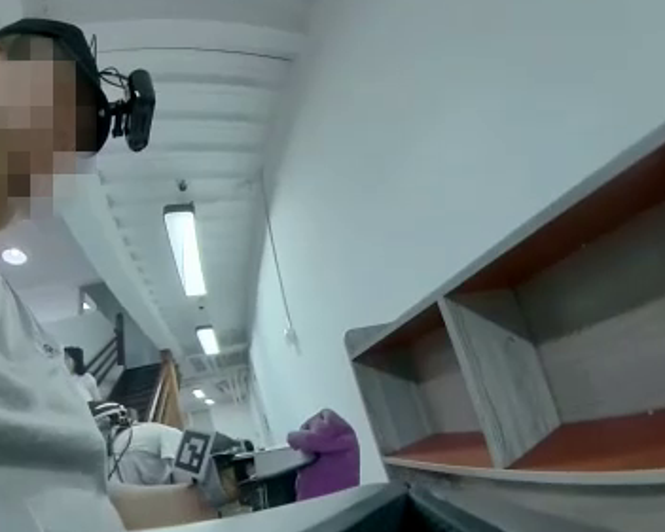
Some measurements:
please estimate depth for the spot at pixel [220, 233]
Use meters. ~2.647 m
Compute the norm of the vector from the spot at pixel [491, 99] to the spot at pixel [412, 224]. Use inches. ~11.2 in
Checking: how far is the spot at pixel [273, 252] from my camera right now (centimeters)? ~186.2 cm
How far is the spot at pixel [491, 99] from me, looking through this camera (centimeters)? ~39.8 cm
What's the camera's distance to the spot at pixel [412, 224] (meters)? ~0.598 m
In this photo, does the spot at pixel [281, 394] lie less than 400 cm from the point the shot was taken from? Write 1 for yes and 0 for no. 1
